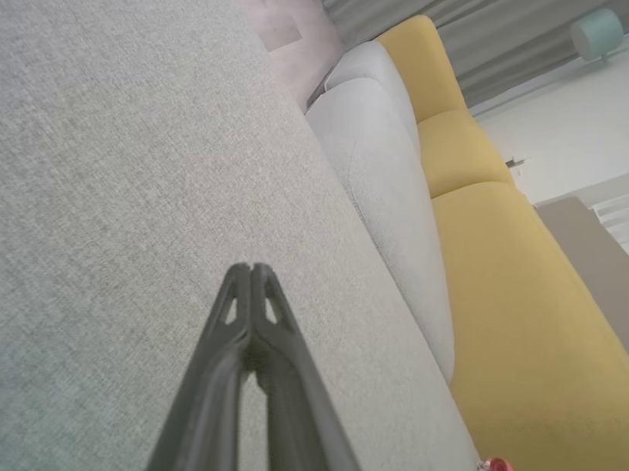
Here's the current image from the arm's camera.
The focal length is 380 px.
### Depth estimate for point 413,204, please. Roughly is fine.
93cm

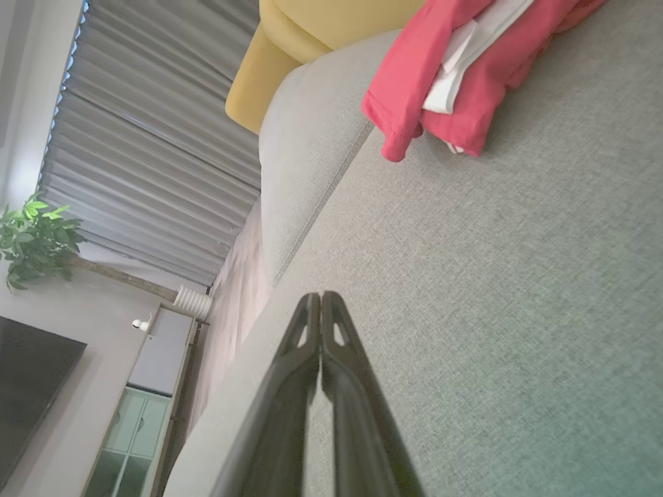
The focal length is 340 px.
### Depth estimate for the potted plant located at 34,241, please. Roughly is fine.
268cm

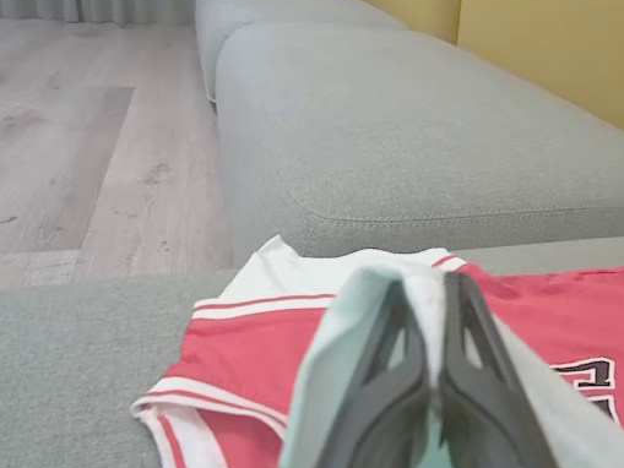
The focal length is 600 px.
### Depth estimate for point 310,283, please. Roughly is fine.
38cm

